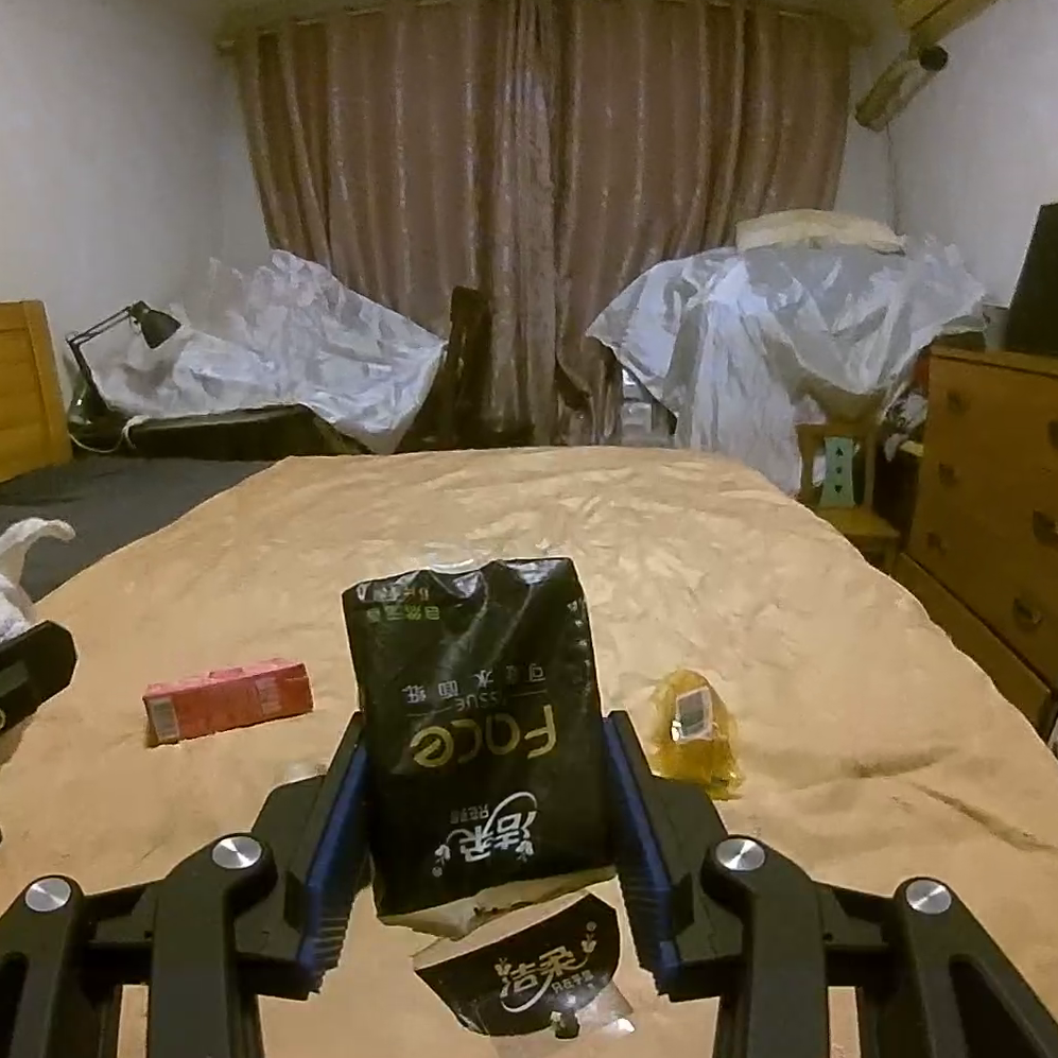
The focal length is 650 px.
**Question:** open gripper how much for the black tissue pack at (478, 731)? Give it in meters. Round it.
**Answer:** 0.04 m

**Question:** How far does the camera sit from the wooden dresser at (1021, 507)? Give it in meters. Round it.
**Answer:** 1.04 m

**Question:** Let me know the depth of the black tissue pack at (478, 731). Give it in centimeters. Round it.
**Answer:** 10 cm

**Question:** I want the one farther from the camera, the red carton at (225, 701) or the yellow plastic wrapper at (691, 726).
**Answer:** The red carton

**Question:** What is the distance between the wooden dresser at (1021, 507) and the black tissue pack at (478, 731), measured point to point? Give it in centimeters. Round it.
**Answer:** 148 cm

